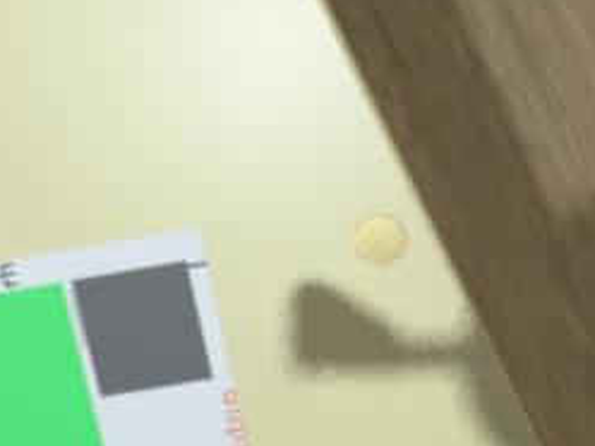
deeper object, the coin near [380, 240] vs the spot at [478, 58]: the spot at [478, 58]
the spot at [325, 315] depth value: 0.320 meters
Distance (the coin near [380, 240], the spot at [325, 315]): 0.038 meters
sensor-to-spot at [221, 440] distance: 0.336 meters
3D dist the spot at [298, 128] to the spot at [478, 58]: 0.909 meters
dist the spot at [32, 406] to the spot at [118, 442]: 0.038 meters
